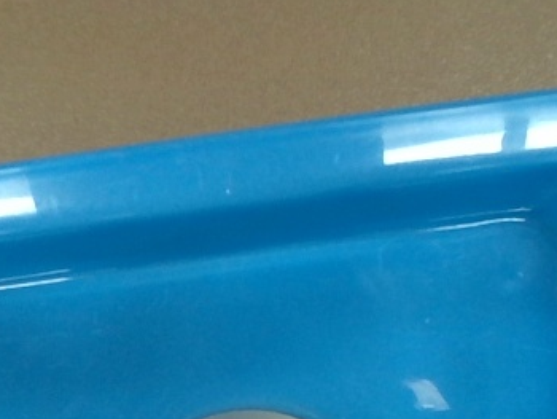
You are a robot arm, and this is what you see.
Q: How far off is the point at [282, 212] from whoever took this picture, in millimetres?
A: Around 126 millimetres.
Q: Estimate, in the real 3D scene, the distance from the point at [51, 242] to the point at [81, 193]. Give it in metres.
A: Roughly 0.016 metres in a straight line.
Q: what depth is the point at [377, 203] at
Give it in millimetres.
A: The point at [377, 203] sits about 128 millimetres away.
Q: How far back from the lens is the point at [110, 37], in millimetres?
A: Depth: 154 millimetres.
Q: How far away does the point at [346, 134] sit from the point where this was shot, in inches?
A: I'd say 4.6 inches.
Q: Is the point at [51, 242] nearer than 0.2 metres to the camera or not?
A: Yes.
